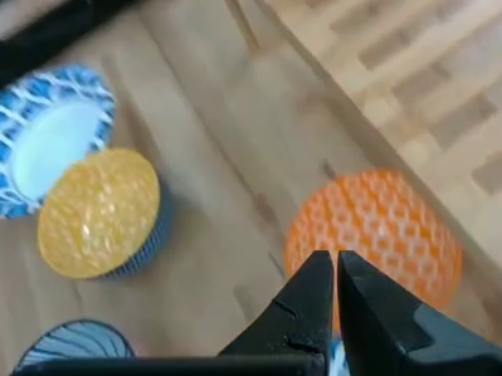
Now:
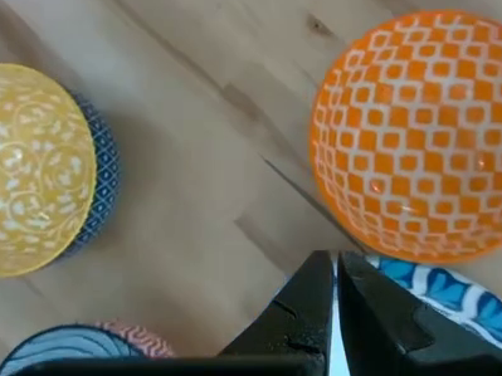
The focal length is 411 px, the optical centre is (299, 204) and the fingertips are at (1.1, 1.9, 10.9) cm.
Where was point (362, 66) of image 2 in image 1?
[342, 197]
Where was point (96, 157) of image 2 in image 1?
[157, 218]
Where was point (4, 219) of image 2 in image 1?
[84, 246]
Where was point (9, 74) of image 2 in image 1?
[129, 157]
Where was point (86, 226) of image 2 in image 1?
[129, 263]
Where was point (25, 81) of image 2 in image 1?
[136, 163]
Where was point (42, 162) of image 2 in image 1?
[122, 216]
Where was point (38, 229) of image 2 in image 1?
[101, 259]
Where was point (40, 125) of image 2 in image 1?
[132, 192]
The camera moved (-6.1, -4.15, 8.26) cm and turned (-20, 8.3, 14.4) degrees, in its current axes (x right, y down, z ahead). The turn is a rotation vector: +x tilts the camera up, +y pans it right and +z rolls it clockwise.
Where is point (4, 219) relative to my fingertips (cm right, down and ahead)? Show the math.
Same point in image 1: (84, 246)
Lens distortion: small
With the camera's turn undone = (84, 246) rotated by (20, -8.3, -14.4) degrees = (2, 165)
Parallax in y = 165 - 219 = -54 px
Pixels from centre = 165 - 204 = -39 px
Depth = (focal length · move down - pixels from centre · move ahead) / parallax = (411 · (-4.15) - (-39) · 8.26) / (-54) = (-1705.65 - (-322.14)) / (-54) = -1383.51 / (-54) = 25.6 cm
Right of the camera ≈ -18.6 cm
Down from the camera ≈ 0.9 cm
Offset = (right, down, depth) - fingertips = (-18.6, 0.9, 25.6) - (1.1, 1.9, 10.9) = (-19.7, -1.0, 14.7) cm
Is that point where the fingertips would close? no
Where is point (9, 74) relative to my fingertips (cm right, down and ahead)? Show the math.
Same point in image 1: (129, 157)
Lens distortion: small
With the camera's turn undone = (129, 157) rotated by (20, -8.3, -14.4) degrees = (6, 53)
Parallax in y = 53 - 74 = -21 px
Pixels from centre = 53 - 204 = -151 px
Depth = (focal length · move down - pixels from centre · move ahead) / parallax = (411 · (-4.15) - (-151) · 8.26) / (-21) = (-1705.65 - (-1247.26)) / (-21) = -458.39 / (-21) = 21.8 cm
Right of the camera ≈ -15.6 cm
Down from the camera ≈ -7.0 cm
Offset = (right, down, depth) - fingertips = (-15.6, -7.0, 21.8) - (1.1, 1.9, 10.9) = (-16.7, -8.9, 10.9) cm
Is that point where the fingertips would close? no
